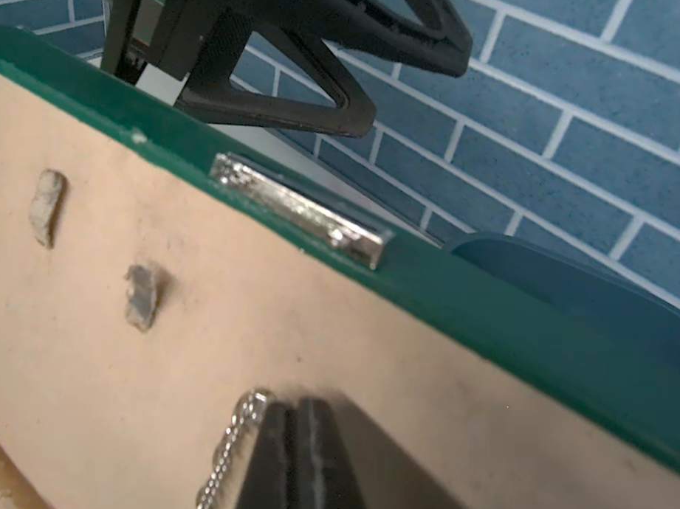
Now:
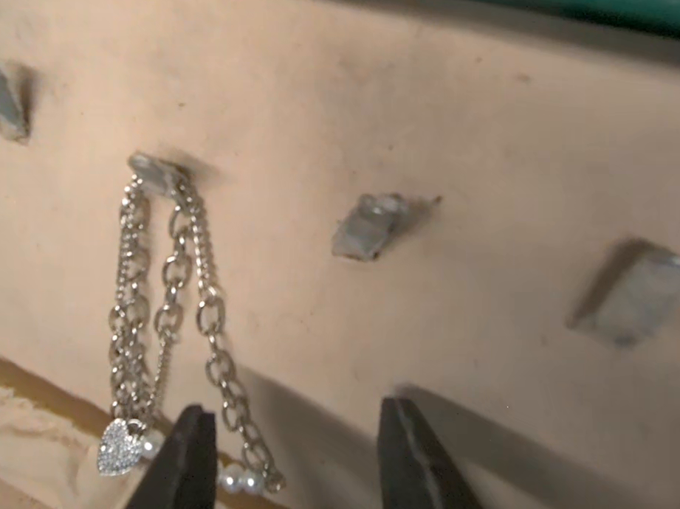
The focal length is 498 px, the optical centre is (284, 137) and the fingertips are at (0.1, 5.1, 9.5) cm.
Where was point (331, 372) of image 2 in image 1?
out of view
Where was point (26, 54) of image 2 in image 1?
[170, 263]
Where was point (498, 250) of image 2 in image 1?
out of view
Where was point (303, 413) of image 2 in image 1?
out of view
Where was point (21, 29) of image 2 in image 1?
[173, 242]
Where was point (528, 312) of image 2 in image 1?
out of view
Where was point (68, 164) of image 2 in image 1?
[178, 364]
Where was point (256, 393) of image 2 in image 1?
out of view
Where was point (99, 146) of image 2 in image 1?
[212, 362]
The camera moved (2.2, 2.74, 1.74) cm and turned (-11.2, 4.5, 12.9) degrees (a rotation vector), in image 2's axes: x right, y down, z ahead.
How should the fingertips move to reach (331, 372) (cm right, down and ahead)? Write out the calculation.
In image 1: out of view, so can't triangulate
Depth by eye: about 9.8 cm
Right of the camera: about 0.9 cm
Down from the camera: about 4.3 cm
Offset = (right, down, depth) - fingertips = (0.9, 4.3, 9.8) - (0.1, 5.1, 9.5) = (0.8, -0.8, 0.3) cm
Between the fingers? maybe
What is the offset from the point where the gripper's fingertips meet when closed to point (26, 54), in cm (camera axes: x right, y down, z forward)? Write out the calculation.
In image 1: (170, 263)
Lens distortion: small, but non-square pixels can throw off triangulation
Depth by eye: about 10.1 cm
Right of the camera = (x - centre x) * depth / focal length = (26 - 284) * 10.1 / 498 = -5.2 cm
Down from the camera = (y - centre y) * depth / focal length = (54 - 137) * 10.1 / 498 = -1.7 cm
Offset = (right, down, depth) - fingertips = (-5.2, -1.7, 10.1) - (0.1, 5.1, 9.5) = (-5.3, -6.8, 0.6) cm
Between the fingers? no
